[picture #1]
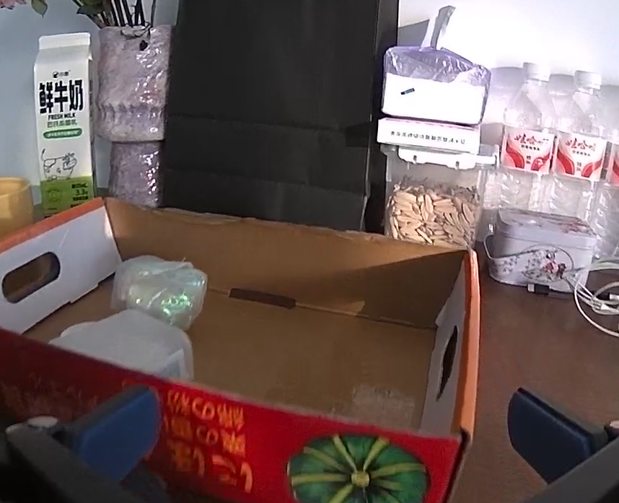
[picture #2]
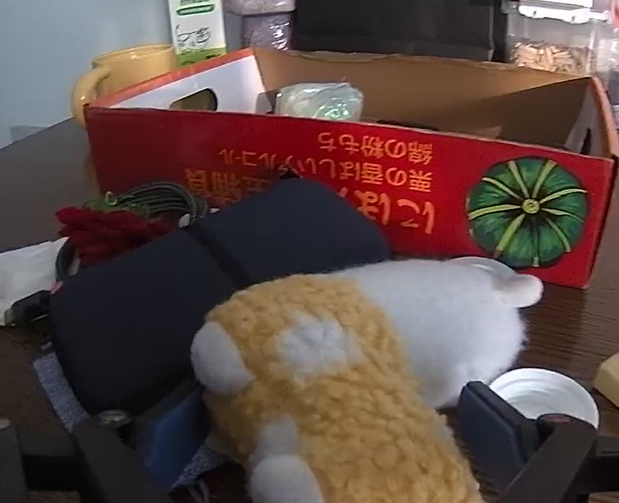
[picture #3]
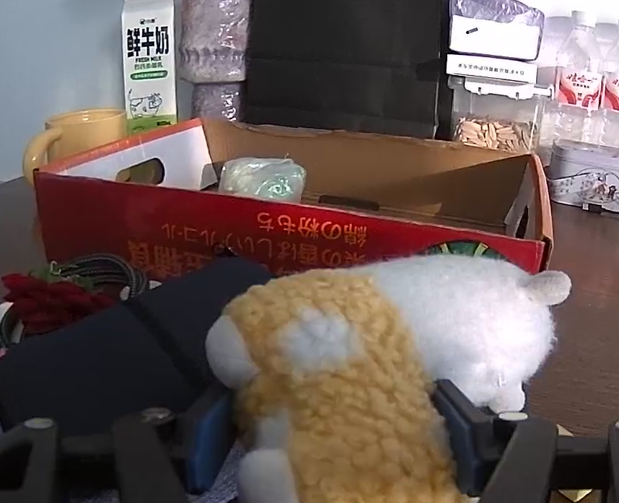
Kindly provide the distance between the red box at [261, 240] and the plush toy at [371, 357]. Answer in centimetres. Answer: 17.0
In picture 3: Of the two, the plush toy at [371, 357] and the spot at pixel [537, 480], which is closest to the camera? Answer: spot at pixel [537, 480]
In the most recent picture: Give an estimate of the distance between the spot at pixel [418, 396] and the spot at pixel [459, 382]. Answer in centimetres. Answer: 1.7
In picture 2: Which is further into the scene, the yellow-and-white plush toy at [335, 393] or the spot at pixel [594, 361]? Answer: spot at pixel [594, 361]
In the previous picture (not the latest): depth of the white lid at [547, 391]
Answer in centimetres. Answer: 17.1
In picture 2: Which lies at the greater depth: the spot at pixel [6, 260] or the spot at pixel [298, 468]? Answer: spot at pixel [6, 260]
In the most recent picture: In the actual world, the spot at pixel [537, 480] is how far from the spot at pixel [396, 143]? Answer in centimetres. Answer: 42.4
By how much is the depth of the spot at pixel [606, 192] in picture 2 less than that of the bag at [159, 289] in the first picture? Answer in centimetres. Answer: 13.2
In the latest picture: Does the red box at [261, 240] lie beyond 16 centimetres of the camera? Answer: Yes.
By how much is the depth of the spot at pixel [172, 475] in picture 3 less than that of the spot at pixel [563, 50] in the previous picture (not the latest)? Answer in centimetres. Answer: 44.5
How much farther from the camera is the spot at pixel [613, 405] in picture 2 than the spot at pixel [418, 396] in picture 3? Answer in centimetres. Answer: 6.3
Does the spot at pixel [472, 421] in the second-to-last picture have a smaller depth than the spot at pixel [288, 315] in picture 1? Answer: Yes.
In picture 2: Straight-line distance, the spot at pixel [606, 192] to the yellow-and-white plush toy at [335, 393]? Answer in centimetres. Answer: 17.7
